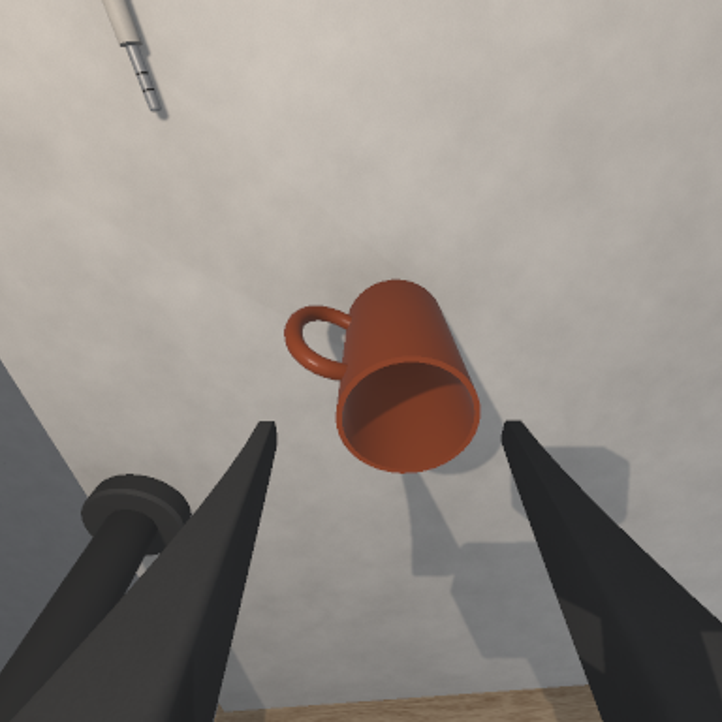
the plug at pixel [132, 44] forward distance from tips along the gripper's axis: 15.5 centimetres
left or right from the gripper to the mug at pixel [397, 397]: Right
remaining TCP advance to point [640, 213]: 15.6 centimetres
lateral correction for point [534, 587]: Right by 17.9 centimetres
jaw tips to the mug at pixel [397, 397] forward along the gripper's axis: 10.6 centimetres
L/R offset from the jaws to the plug at pixel [132, 44]: Left by 12.7 centimetres
